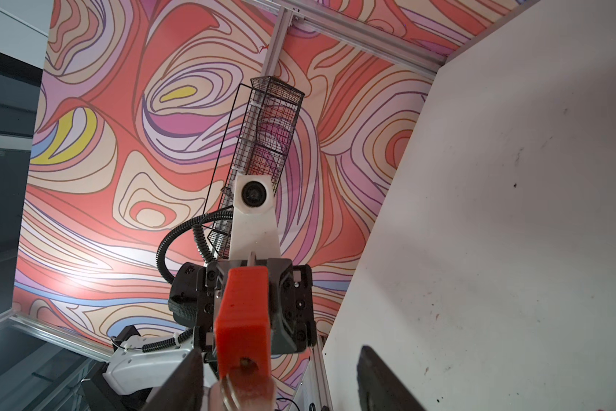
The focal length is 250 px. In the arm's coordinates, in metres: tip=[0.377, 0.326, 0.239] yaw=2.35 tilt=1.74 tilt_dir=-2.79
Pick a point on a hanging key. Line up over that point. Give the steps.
Hanging key: pixel (239, 396)
Where the gripper would land: (273, 360)
Error right in the image ≈ -0.009 m
Error up in the image ≈ -0.011 m
Image right, in the arm's axes = (cos(yaw), sin(yaw)) = (cos(2.35), sin(2.35)) = (-0.703, 0.711)
Image up, in the arm's axes = (-sin(yaw), cos(yaw)) = (-0.711, -0.703)
Move = error right * image right + error up * image up = -0.009 * (-0.703, 0.711) + (-0.011) * (-0.711, -0.703) = (0.014, 0.001) m
New position = tip + move = (0.377, 0.326) + (0.014, 0.001) = (0.391, 0.327) m
Distance to move = sqrt(0.014^2 + 0.001^2) = 0.014 m
Lined up already (within 0.02 m)? 0.014 < 0.02, so yes
